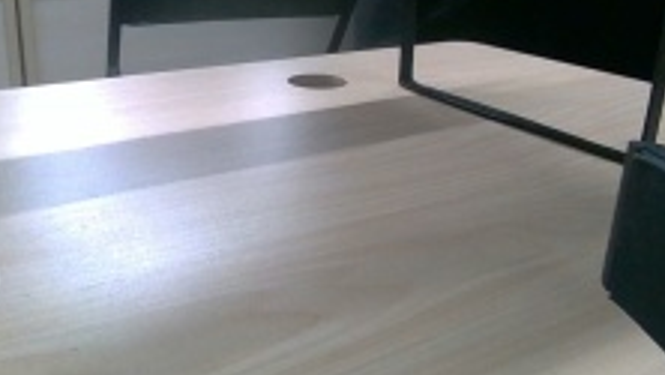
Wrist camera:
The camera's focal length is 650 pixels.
* **farthest of pixel [609, 79] and pixel [178, 37]:** pixel [178, 37]
* **pixel [624, 319] camera range:** 30.5 cm
* **pixel [360, 346] camera depth:** 27.1 cm
